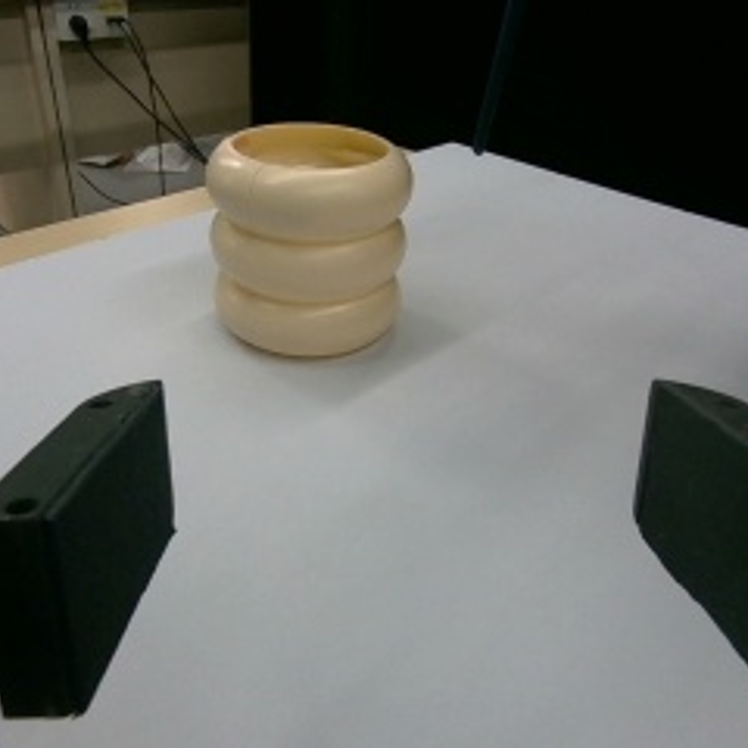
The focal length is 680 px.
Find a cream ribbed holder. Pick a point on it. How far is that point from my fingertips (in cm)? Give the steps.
Where the fingertips would meet: at (409, 419), depth: about 11.4 cm
Cream ribbed holder: at (310, 179), depth: about 30.0 cm
Forward = object depth - fingertip depth = 30.0 - 11.4 = 18.6 cm
Right of the fingertips: about -2.8 cm
Down from the fingertips: about -9.4 cm
Total distance = sqrt(forward^2 + right^2 + down^2) = sqrt(18.6^2 + (-2.8)^2 + (-9.4)^2) = 21.0 cm
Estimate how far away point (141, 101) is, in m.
1.64
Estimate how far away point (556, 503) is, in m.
0.28
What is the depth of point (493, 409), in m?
0.33
